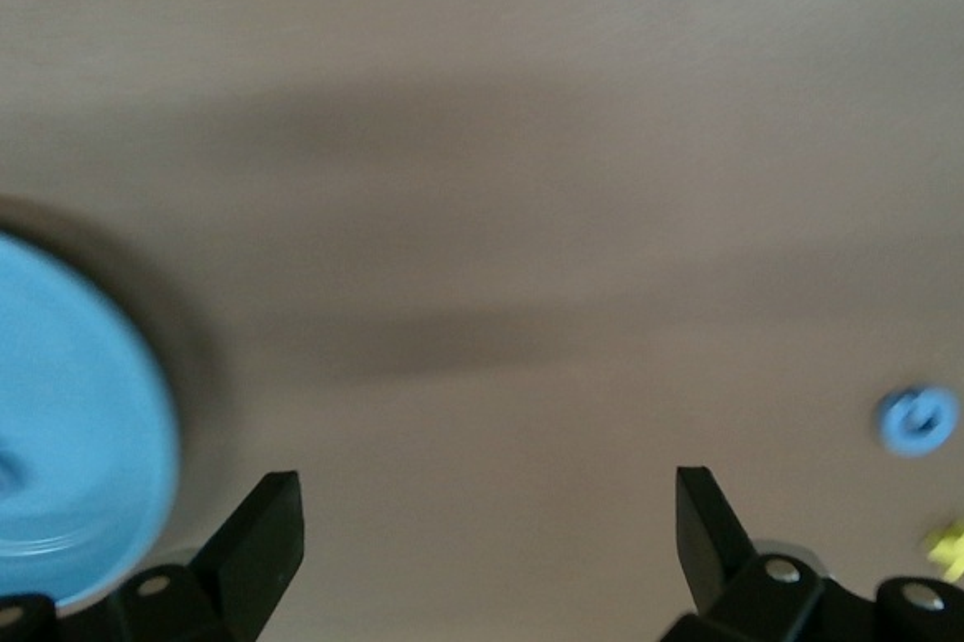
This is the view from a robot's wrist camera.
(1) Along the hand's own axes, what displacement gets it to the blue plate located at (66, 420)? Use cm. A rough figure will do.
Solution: Left: 20 cm / down: 3 cm / forward: 12 cm.
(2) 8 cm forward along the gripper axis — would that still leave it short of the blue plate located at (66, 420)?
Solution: Yes.
